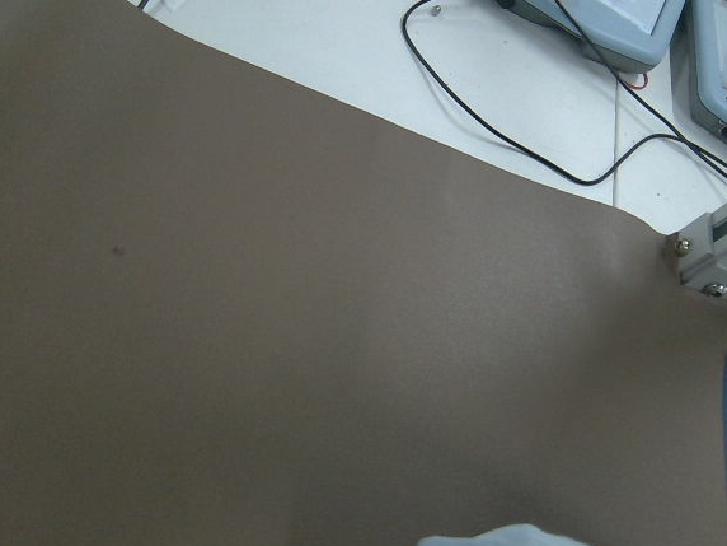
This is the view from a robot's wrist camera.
The image puts the surface at (666, 322) at a depth of 283 mm.
How much farther the surface at (604, 164) is than the surface at (364, 133) from the camera: 201 mm.
Measured from the camera, the surface at (674, 429) is 256 mm away.
In the real scene, the surface at (714, 50) and the surface at (604, 164) are separated by 200 mm, point to point.
Relative to the camera, the surface at (170, 127) sits at a depth of 255 mm.
The camera sees the surface at (714, 50) at a depth of 560 mm.
The distance between the lens and the surface at (573, 368) is 256 mm.
